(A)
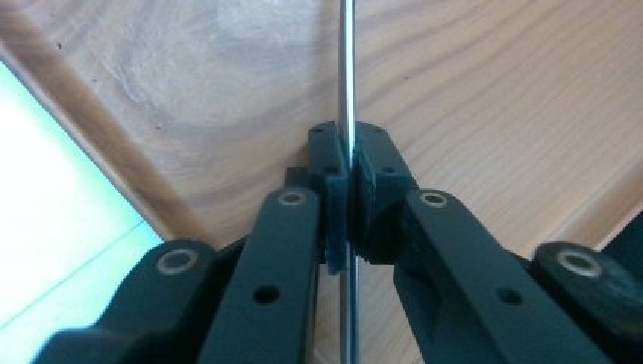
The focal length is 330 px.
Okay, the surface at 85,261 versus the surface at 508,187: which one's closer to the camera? The surface at 85,261.
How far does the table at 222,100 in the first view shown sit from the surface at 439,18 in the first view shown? 7.9 centimetres.
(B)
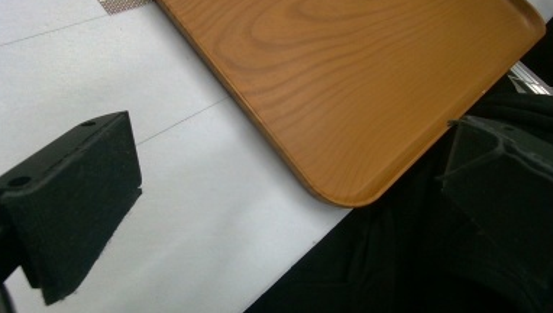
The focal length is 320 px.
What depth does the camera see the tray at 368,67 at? 25.4 centimetres.
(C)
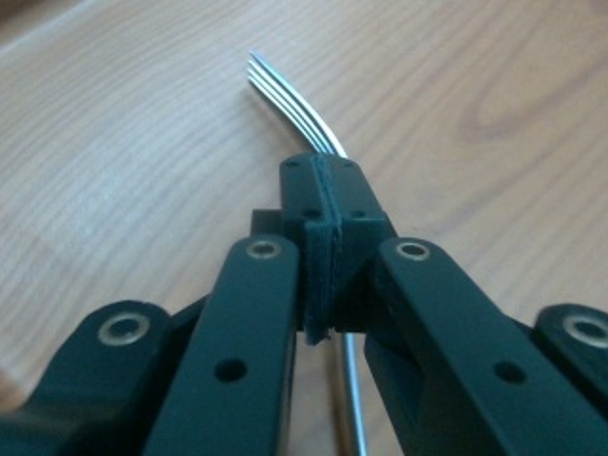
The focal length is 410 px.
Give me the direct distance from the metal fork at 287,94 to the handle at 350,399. 9.9 centimetres.
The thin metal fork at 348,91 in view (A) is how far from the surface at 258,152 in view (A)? 3.3 centimetres.
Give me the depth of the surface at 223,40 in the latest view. 13.1 centimetres.
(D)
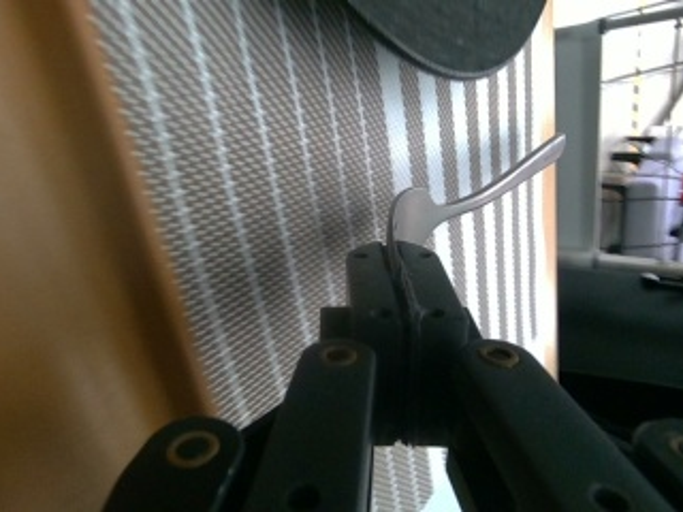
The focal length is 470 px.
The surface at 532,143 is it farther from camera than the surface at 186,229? Yes.
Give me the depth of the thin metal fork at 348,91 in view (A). 10.2 centimetres.
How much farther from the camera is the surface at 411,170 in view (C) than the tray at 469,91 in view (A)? 2.6 centimetres.
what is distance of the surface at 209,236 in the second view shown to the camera 16.7 centimetres.
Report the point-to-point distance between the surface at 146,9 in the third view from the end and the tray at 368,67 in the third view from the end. 17.2 centimetres.
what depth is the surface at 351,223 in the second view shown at 25.0 centimetres.
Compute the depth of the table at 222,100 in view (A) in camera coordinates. 9.8 centimetres.
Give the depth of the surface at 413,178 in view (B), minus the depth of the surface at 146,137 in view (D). 17.8 centimetres.
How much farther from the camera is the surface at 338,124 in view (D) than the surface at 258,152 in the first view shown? 2.1 centimetres.
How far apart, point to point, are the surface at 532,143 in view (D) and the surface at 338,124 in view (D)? 14.5 centimetres.
